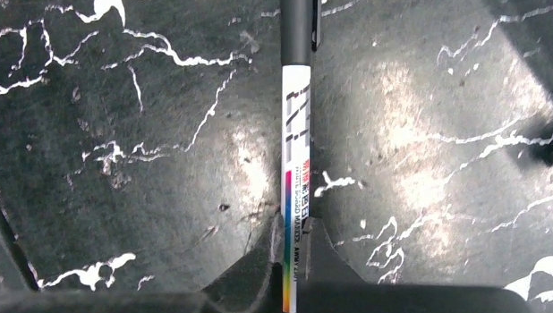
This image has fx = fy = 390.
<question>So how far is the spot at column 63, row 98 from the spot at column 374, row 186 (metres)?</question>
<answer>The distance is about 0.125 m.</answer>
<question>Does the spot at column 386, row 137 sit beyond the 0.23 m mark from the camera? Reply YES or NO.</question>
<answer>NO</answer>
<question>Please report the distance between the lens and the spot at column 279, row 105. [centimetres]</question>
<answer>I'd estimate 14.8 cm.</answer>
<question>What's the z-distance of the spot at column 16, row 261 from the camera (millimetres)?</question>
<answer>174 mm, roughly.</answer>
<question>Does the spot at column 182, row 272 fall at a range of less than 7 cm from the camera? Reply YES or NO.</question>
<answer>NO</answer>
